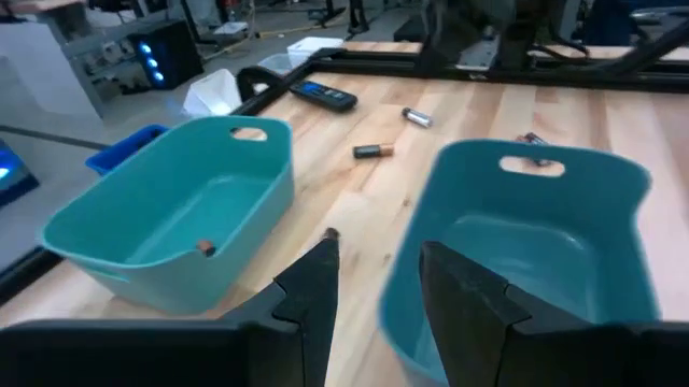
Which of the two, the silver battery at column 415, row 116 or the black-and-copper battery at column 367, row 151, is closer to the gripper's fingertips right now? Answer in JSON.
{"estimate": "black-and-copper battery"}
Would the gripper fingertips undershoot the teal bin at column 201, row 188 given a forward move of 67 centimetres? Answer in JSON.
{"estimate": false}
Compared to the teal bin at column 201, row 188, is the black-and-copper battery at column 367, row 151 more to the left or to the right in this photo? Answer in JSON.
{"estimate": "right"}
